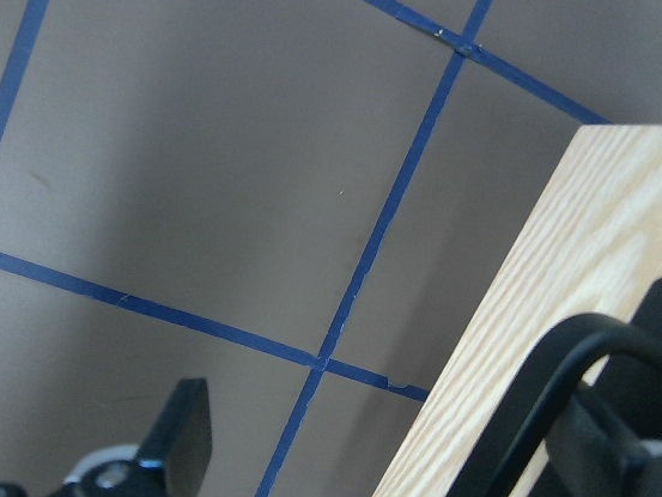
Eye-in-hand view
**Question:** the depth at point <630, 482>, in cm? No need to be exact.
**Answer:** 10

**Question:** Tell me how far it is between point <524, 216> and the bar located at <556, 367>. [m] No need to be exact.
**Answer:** 0.29

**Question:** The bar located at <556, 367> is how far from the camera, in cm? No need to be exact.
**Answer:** 13

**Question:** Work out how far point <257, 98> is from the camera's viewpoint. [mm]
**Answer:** 349

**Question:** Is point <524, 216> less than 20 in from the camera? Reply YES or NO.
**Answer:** YES

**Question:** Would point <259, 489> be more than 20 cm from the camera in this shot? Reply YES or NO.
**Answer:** YES

